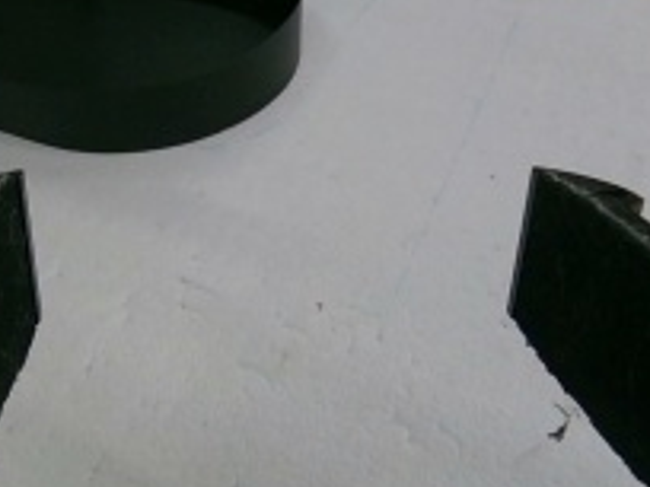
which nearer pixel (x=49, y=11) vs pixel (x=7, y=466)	pixel (x=7, y=466)
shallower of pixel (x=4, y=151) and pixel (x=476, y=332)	pixel (x=476, y=332)
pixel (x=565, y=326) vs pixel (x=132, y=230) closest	pixel (x=565, y=326)
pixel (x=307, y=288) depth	8.8 inches
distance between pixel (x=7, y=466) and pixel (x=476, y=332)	5.5 inches
